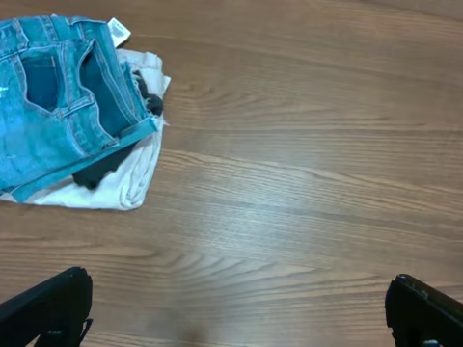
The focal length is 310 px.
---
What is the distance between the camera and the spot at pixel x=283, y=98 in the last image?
0.560 m
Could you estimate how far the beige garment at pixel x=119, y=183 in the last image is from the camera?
0.452 m
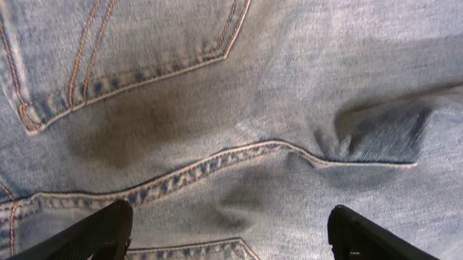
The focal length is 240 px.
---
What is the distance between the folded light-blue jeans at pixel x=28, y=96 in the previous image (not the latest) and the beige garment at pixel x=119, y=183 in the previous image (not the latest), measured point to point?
0.156 m
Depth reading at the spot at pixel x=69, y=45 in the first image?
0.408 m
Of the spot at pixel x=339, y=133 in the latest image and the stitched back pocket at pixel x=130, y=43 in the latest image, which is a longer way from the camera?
The spot at pixel x=339, y=133 in the latest image
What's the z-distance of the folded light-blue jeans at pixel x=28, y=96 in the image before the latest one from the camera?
0.401 m
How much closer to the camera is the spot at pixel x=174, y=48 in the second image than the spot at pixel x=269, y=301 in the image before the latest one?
0.335 m
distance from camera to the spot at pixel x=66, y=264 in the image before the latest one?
0.461 m
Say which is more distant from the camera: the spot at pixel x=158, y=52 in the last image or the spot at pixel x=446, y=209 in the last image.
The spot at pixel x=446, y=209 in the last image
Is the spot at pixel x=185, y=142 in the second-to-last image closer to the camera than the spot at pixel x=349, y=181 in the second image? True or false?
False
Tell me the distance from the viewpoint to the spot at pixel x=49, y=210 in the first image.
0.476 m
